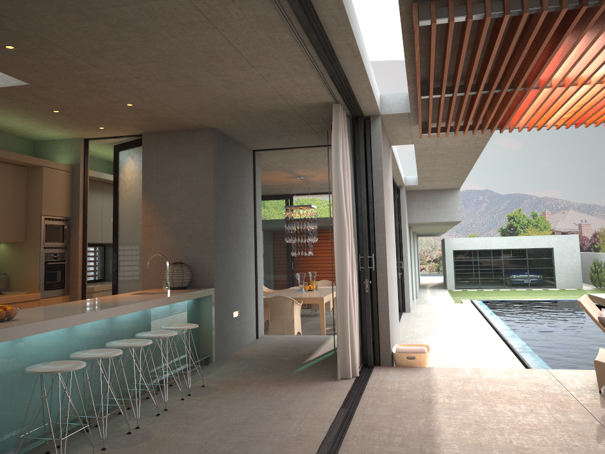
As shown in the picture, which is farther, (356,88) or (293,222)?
(293,222)

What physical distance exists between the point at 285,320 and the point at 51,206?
4464mm

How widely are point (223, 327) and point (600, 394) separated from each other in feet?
14.2

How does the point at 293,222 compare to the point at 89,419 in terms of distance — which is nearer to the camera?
the point at 89,419

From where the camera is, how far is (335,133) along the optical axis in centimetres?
614

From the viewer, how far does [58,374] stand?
12.2 ft

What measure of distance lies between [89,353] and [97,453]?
28.1 inches

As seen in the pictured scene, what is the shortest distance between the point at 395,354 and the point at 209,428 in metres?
2.87

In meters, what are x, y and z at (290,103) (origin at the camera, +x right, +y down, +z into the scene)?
(-0.13, -1.36, 6.16)

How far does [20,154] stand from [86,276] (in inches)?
74.7

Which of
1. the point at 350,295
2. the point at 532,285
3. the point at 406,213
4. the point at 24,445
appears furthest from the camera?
the point at 532,285

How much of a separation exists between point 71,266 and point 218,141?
259 cm

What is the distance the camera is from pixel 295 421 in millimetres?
4596

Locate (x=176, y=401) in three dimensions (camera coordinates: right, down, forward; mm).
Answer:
(-1154, 1587, 5309)

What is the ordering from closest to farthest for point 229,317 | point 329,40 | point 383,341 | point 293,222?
point 329,40
point 383,341
point 229,317
point 293,222

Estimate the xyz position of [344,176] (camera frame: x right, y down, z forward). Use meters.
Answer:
(0.47, -0.56, 6.32)

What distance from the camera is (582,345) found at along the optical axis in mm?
9471

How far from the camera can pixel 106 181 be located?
28.6ft

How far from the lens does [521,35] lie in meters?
4.15

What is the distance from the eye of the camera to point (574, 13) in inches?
139

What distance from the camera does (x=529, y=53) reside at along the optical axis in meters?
4.45

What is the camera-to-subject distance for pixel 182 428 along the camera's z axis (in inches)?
177

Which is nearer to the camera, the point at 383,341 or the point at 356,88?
the point at 356,88
